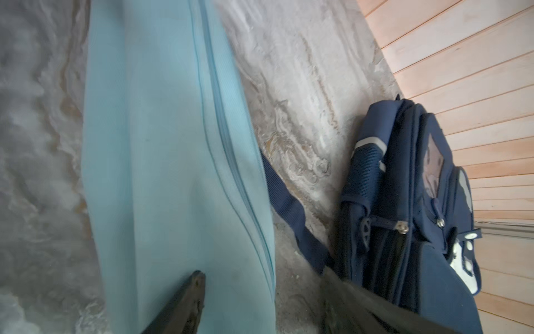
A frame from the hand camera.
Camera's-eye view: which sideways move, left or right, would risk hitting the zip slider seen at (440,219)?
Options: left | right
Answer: right
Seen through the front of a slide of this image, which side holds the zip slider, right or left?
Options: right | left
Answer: right
